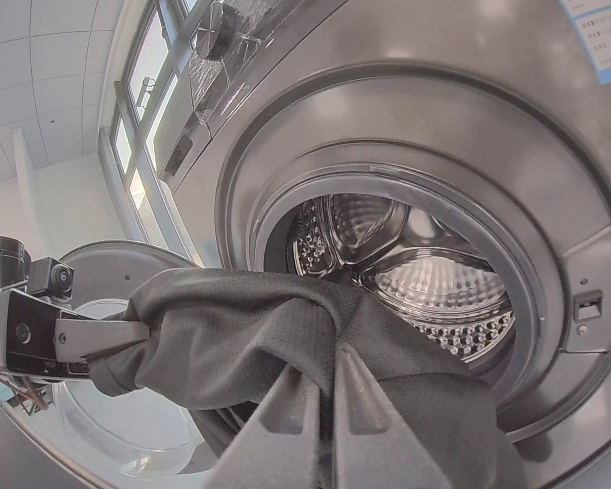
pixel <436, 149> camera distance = 13.1 centimeters
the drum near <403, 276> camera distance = 52.4 centimeters
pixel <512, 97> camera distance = 8.5 centimeters
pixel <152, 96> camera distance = 175.3 centimeters
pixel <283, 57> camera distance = 15.2 centimeters
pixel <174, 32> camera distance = 118.1 centimeters
